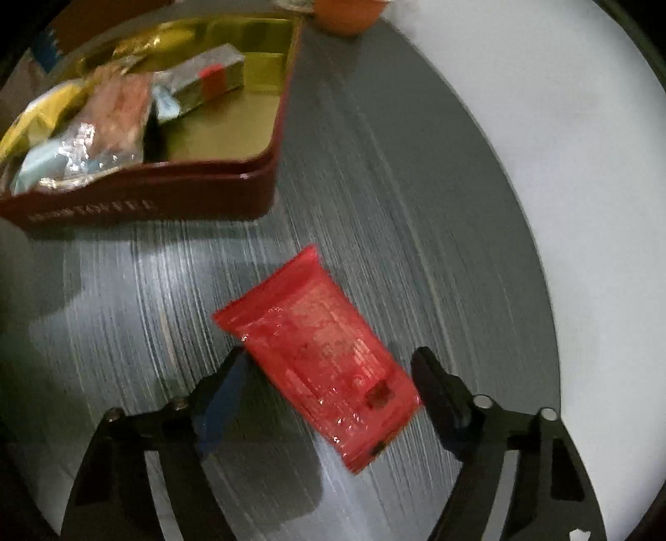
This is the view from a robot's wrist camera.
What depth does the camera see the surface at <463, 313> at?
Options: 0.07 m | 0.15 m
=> 0.15 m
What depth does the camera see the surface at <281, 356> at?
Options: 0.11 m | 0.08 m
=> 0.11 m
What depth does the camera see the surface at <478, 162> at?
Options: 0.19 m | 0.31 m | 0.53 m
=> 0.19 m
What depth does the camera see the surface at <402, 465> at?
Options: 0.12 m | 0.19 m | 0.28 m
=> 0.12 m
